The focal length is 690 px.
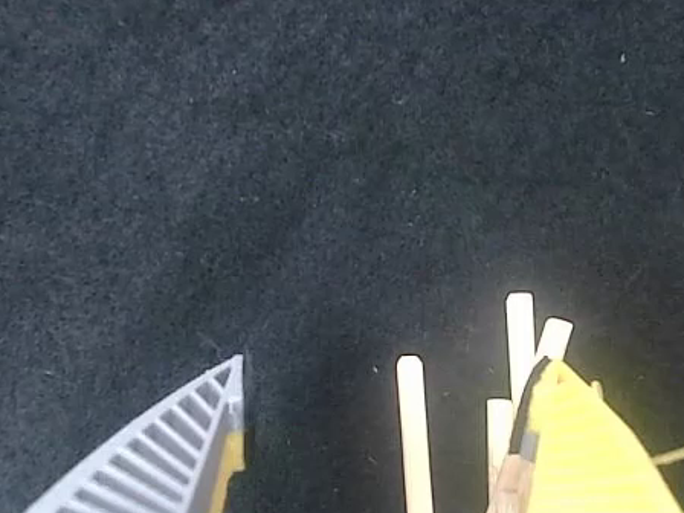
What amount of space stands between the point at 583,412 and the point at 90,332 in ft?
0.333

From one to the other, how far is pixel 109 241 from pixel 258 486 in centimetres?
6.3

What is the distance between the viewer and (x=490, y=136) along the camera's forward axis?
16.3cm

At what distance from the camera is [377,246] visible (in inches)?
6.22

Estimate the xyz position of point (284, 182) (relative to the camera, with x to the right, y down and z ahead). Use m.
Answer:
(-0.013, -0.017, 0.158)

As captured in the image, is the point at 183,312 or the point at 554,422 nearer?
the point at 554,422

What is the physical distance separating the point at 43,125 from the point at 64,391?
59 mm

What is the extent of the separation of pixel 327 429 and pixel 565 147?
3.35 inches

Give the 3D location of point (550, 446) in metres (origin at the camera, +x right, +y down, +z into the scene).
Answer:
(0.033, 0.030, 0.111)

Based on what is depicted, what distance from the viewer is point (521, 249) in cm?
16.1

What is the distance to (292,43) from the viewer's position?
162 millimetres

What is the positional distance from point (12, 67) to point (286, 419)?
0.326 ft

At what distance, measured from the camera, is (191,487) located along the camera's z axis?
0.292 feet

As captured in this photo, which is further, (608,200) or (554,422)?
(608,200)

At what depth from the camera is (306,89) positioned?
0.527 ft

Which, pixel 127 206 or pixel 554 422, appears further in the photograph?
pixel 127 206

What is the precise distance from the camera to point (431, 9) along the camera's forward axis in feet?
0.542

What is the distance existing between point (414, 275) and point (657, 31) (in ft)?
0.272

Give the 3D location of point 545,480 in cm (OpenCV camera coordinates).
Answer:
(3.1, 3.4, 10.4)

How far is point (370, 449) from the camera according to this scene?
15.3 centimetres

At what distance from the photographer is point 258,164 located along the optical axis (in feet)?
0.518
